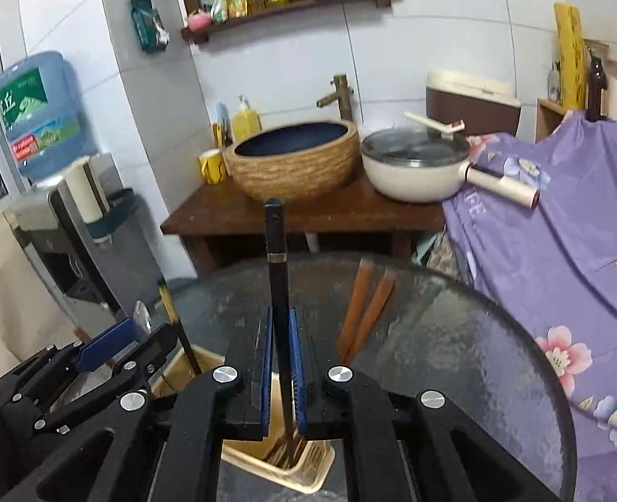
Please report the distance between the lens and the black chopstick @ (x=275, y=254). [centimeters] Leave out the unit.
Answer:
10.5
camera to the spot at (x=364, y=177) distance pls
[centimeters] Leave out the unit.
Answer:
84.5
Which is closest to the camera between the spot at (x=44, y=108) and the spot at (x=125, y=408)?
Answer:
spot at (x=125, y=408)
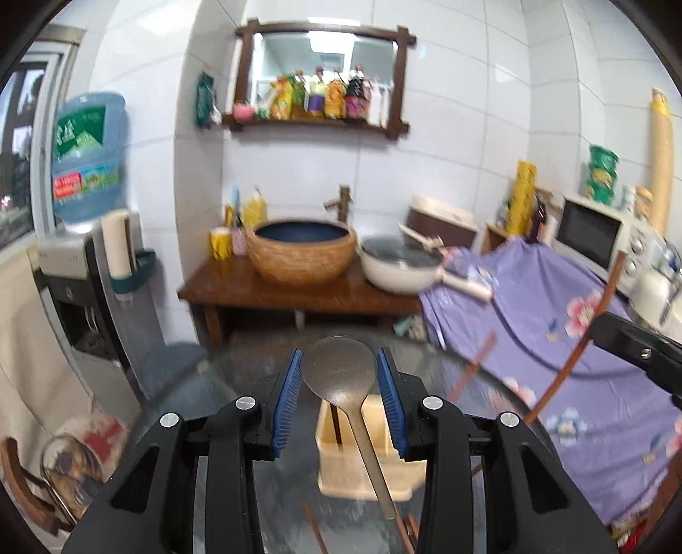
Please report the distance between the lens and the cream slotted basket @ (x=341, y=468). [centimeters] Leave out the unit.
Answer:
23.2
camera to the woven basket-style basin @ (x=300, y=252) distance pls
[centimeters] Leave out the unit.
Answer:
73.7
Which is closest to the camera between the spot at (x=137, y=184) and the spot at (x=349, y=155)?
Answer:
spot at (x=137, y=184)
